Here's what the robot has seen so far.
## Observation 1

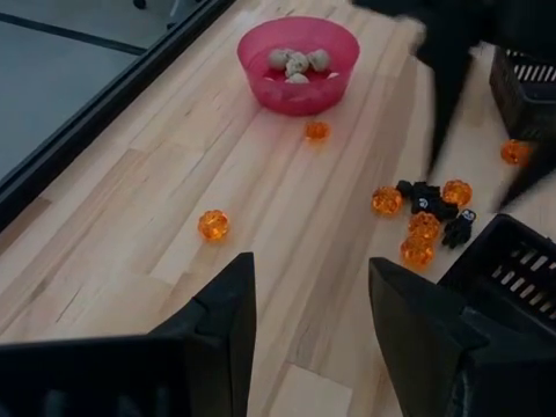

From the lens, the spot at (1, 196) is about 307 millimeters away.
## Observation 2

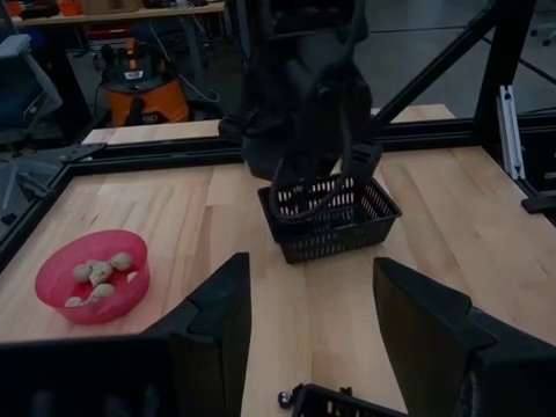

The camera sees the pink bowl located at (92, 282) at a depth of 445 millimeters.
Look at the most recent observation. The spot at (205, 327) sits 64 millimeters from the camera.
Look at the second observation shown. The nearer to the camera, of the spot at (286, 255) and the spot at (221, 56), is the spot at (286, 255).
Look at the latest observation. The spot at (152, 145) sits 698 millimeters from the camera.
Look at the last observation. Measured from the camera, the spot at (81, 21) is 2345 millimeters away.
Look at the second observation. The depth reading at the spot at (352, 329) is 379 millimeters.
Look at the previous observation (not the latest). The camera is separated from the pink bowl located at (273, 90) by 349 millimeters.
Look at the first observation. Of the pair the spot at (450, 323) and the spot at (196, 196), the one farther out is the spot at (196, 196).
